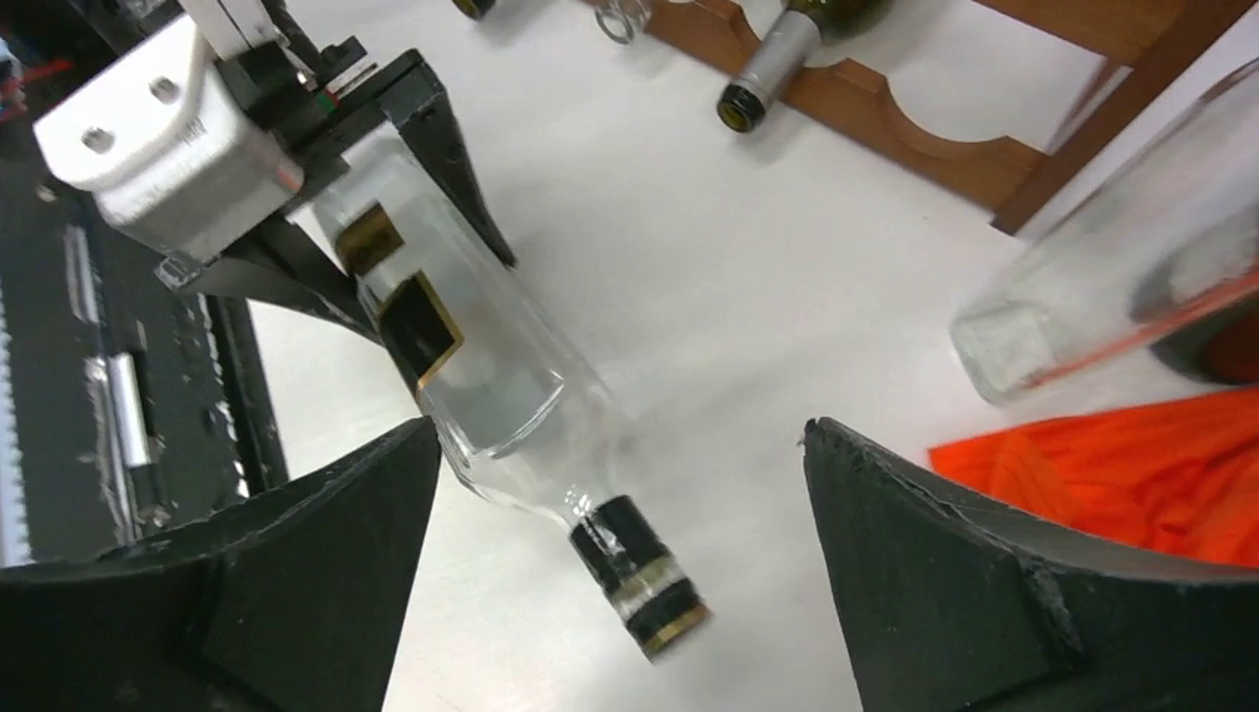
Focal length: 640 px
Q1. How should the wine bottle @ (535, 433) be displaced, using the camera's left/right, up/down and forward/back directions, so that it sits where the black cap @ (649, 589) is?
A) right by 0.04 m; down by 0.05 m; back by 0.01 m B) left by 0.04 m; up by 0.05 m; back by 0.01 m C) right by 0.04 m; up by 0.05 m; back by 0.01 m D) left by 0.04 m; down by 0.05 m; back by 0.01 m
A1. A)

Q2. if the fingers only open to 0.01 m, is the black cap @ (649, 589) narrow enough for them?
A) Yes B) No
A2. B)

